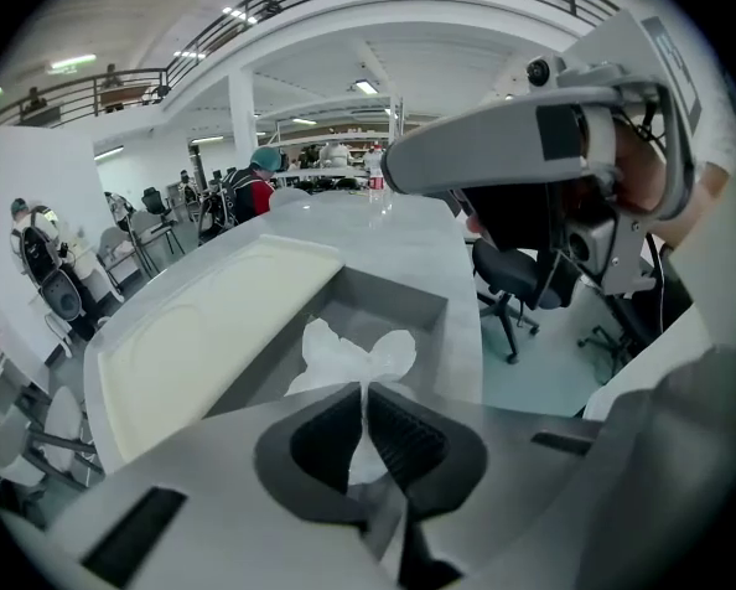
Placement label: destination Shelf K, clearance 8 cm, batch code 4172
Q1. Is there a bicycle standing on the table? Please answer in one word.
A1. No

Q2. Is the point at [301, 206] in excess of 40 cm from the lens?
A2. Yes

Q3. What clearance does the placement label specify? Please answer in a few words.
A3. 8 cm

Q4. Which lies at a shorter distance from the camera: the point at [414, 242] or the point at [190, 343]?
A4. point at [190, 343]

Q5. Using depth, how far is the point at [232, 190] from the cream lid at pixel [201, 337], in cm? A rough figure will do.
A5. 130

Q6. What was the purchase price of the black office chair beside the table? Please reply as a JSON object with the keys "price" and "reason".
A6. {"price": null, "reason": "The purchase price cannot be determined from the photo."}

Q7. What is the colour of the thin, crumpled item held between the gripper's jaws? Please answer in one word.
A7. White

